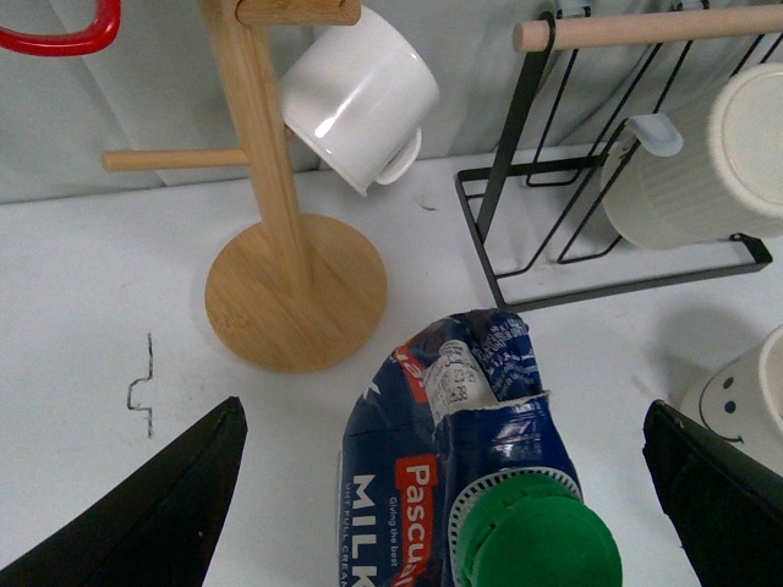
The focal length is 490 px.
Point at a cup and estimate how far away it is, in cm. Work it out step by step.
Pixel: (357, 97)
Edge pixels: (317, 152), (413, 49)
Size in pixels = √((413 - 317)² + (152 - 49)²) = 141 px
Actual size ≈ 6.6 cm
Distance from the camera = focal length · actual size / size in pixels = 490 · 6.6 / 141 = 22.9 cm
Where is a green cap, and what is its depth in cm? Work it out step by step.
Pixel: (529, 535)
Edge pixels: (460, 530), (608, 530)
Size in pixels = 608 - 460 = 148 px
Actual size ≈ 2.8 cm
Distance from the camera = focal length · actual size / size in pixels = 490 · 2.8 / 148 = 9.3 cm
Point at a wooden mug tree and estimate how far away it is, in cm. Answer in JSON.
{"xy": [295, 296], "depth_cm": 33.4}
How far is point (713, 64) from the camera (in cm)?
32.8
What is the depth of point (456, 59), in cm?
31.1
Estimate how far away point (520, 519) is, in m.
0.089
